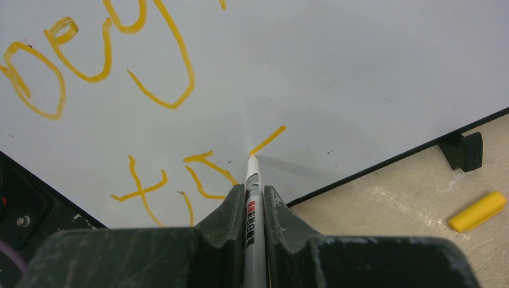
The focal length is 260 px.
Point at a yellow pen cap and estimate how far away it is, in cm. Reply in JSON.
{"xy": [477, 211], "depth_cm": 19.6}
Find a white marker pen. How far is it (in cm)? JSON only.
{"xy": [252, 186], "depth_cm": 13.4}
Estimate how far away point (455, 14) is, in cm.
15.3
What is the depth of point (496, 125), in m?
0.209
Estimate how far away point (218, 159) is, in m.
0.193
